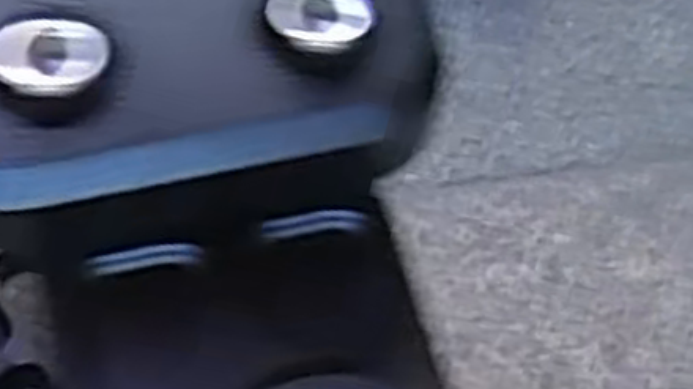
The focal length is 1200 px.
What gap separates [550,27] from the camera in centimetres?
52.4

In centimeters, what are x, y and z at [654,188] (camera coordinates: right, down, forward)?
(12.5, -0.2, 48.0)

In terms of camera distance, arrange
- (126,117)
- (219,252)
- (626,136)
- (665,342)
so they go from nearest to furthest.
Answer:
(126,117)
(219,252)
(665,342)
(626,136)

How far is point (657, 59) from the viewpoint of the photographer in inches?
20.10

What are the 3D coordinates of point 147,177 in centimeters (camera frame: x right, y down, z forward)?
(-2.8, -0.3, 17.6)

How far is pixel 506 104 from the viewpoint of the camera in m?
0.506

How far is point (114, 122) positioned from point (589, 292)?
0.313 meters

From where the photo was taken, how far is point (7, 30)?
0.177 meters

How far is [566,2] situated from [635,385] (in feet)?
0.599

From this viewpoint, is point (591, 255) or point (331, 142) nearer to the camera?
point (331, 142)

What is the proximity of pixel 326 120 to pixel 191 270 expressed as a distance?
0.036 m

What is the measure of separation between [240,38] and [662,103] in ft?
1.155

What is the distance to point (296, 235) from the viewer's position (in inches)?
7.91

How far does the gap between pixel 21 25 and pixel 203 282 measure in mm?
49

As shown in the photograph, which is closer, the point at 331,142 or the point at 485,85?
the point at 331,142

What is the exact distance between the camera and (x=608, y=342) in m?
0.448

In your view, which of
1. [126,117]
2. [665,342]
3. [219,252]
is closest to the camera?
[126,117]

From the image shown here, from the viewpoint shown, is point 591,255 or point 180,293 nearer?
point 180,293

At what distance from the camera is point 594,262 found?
1.529ft

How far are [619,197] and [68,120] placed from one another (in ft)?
1.108

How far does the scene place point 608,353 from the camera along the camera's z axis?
1.461 ft

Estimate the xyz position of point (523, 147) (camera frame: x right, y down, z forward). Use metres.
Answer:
(0.074, -0.020, 0.497)

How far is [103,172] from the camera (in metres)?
0.175
